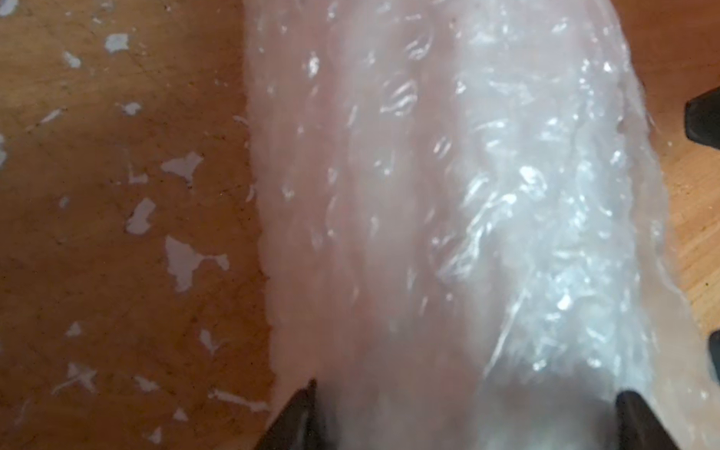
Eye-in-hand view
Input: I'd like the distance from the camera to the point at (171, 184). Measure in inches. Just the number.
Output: 5.9
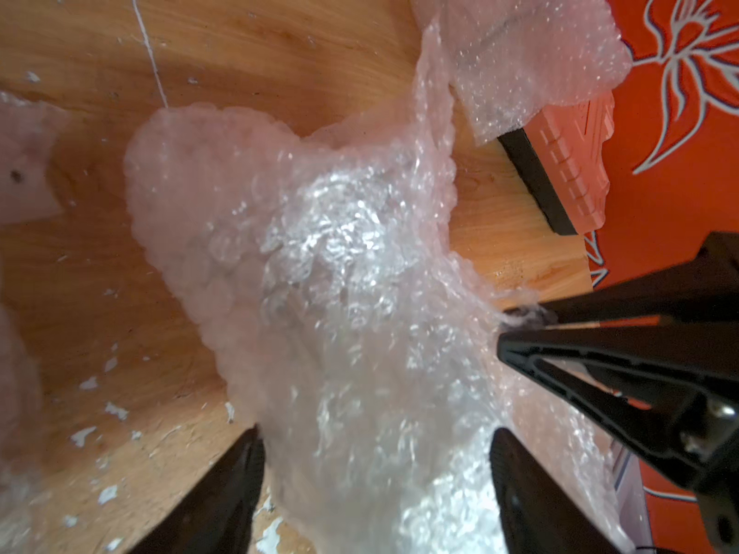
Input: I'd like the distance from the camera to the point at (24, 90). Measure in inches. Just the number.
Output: 4.4
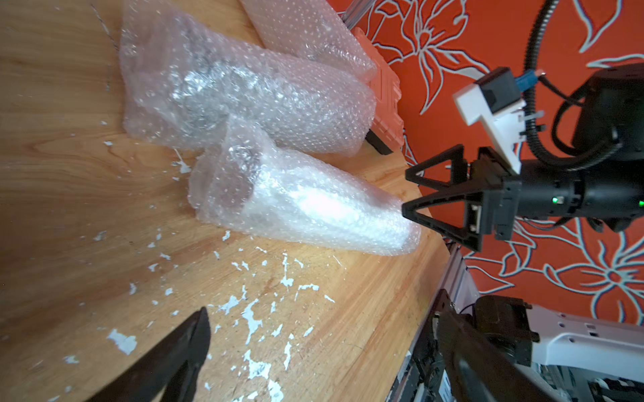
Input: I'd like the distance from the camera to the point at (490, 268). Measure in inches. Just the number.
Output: 24.5
